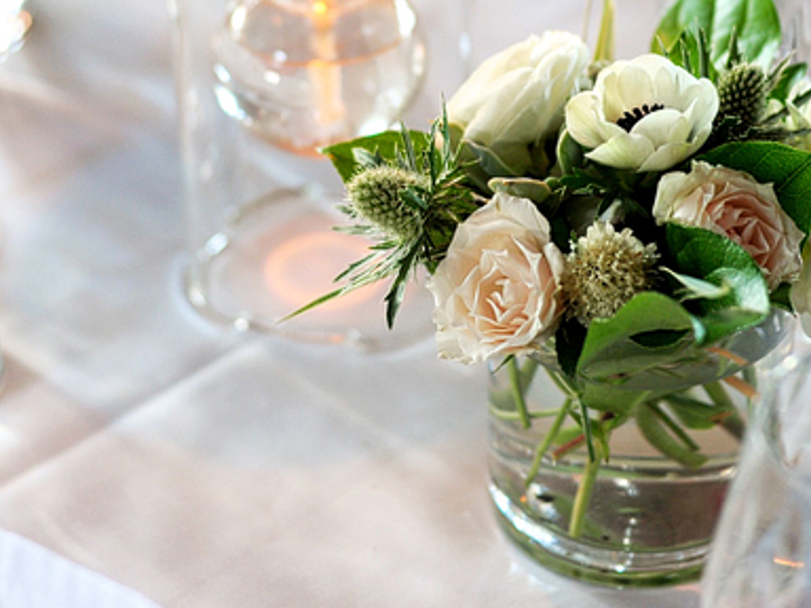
Q: Edge to edge, how wide is the small glass vase near (621, 465) in centimetres? Just the number.
A: 9.7
Q: please estimate depth for the floral centerpiece near (645, 258)
I need it in centimetres. Just the number.
A: 71.9
